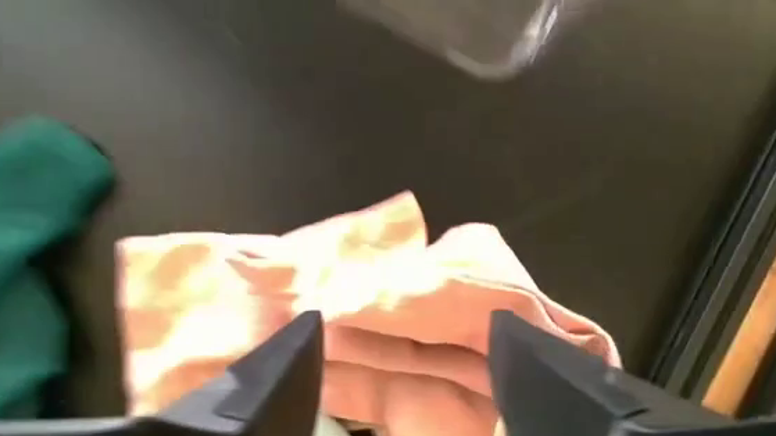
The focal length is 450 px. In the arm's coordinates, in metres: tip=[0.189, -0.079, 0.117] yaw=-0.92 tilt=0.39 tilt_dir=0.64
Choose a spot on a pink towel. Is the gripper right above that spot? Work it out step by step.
Pink towel: pixel (329, 300)
Spot straight below the gripper: (393, 307)
Gap right in the image ≈ -0.024 m
Gap up in the image ≈ 0.001 m
Image right, in the arm's axes = (cos(yaw), sin(yaw)) = (cos(-0.92), sin(-0.92)) = (0.606, -0.796)
Image up, in the arm's axes = (-sin(yaw), cos(yaw)) = (0.796, 0.606)
Move = gap right × image right + gap up × image up = -0.024 × (0.606, -0.796) + 0.001 × (0.796, 0.606) = (-0.014, 0.020) m
Target = tip + move = (0.189, -0.079) + (-0.014, 0.020) = (0.175, -0.059) m
Distance to move = √((-0.014)² + 0.020²) = 0.024 m
Lined up (within 0.02 m)? 0.024 ≥ 0.02, so no
